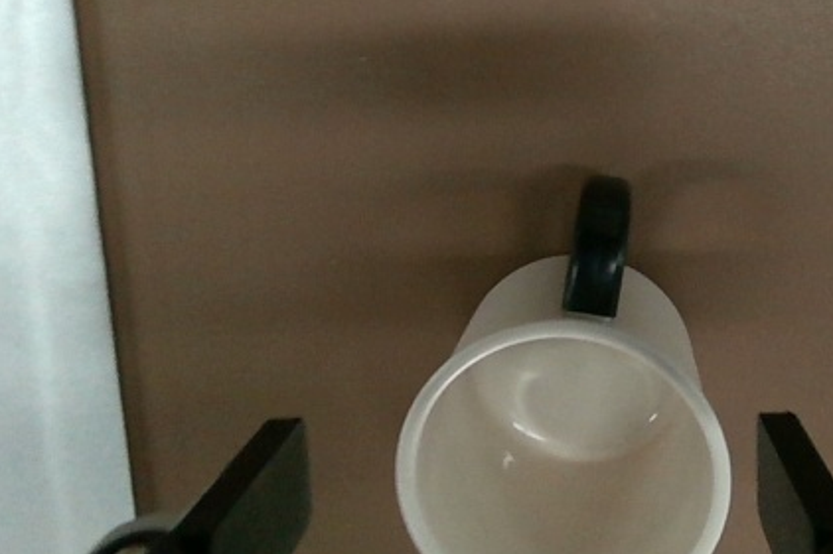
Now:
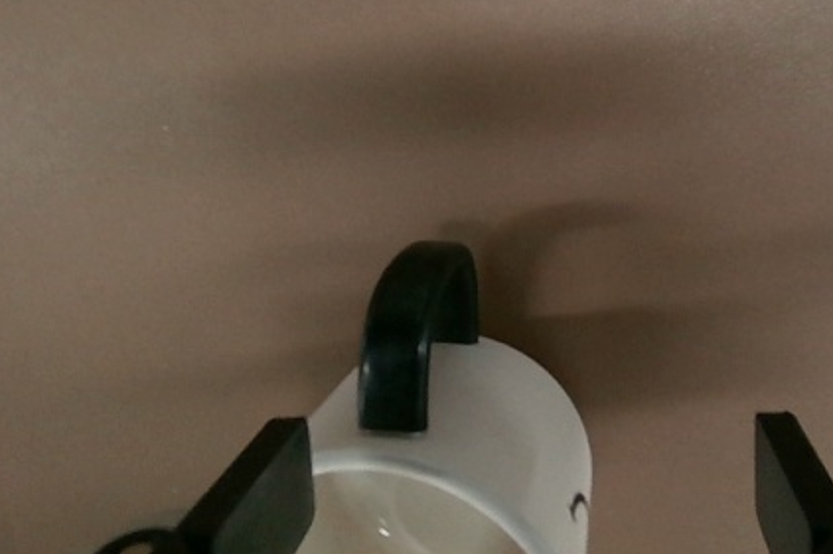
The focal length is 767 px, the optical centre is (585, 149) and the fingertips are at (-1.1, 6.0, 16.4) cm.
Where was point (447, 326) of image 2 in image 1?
[624, 245]
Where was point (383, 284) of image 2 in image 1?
[584, 202]
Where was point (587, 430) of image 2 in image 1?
[694, 352]
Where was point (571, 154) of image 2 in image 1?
[705, 119]
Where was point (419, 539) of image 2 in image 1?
[547, 427]
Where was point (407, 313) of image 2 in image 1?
[605, 229]
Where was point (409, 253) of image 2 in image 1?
[596, 181]
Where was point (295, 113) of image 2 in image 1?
[473, 58]
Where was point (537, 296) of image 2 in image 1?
[664, 233]
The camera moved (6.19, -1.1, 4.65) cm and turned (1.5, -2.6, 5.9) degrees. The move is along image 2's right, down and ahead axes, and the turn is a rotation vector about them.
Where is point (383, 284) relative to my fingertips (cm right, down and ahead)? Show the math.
In image 1: (584, 202)
Lens distortion: small
Without the rotation = (584, 202) rotated by (-1.5, 2.6, -5.9) degrees = (625, 220)
Shift in x = 625 - 383 = 242 px
Pixels from centre = 625 - 585 = 40 px
Depth = (focal length · move right - pixels from centre · move ahead) / shift = (767 · 6.19 - 40 · 4.65) / 242 = (4747.73 - 186) / 242 = 4561.73 / 242 = 18.9 cm
Right of the camera = (x - centre x) · depth / focal length = (383 - 585) · 18.9 / 767 = -5.0 cm
Down from the camera = (y - centre y) · depth / focal length = (284 - 149) · 18.9 / 767 = 3.3 cm
Offset = (right, down, depth) - fingertips = (-5.0, 3.3, 18.9) - (-1.1, 6.0, 16.4) = (-3.9, -2.7, 2.5) cm
Between the fingers? no
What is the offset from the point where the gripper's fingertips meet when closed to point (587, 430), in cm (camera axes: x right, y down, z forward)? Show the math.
In image 1: (694, 352)
Lens distortion: small
Without the rotation = (694, 352) rotated by (-1.5, 2.6, -5.9) degrees = (752, 361)
Shift in x = 752 - 587 = 165 px
Pixels from centre = 752 - 585 = 167 px
Depth = (focal length · move right - pixels from centre · move ahead) / shift = (767 · 6.19 - 167 · 4.65) / 165 = (4747.73 - 776.55) / 165 = 3971.18 / 165 = 24.1 cm
Right of the camera = (x - centre x) · depth / focal length = (587 - 585) · 24.1 / 767 = 0.1 cm
Down from the camera = (y - centre y) · depth / focal length = (430 - 149) · 24.1 / 767 = 8.8 cm
Offset = (right, down, depth) - fingertips = (0.1, 8.8, 24.1) - (-1.1, 6.0, 16.4) = (1.2, 2.8, 7.7) cm
Between the fingers? no
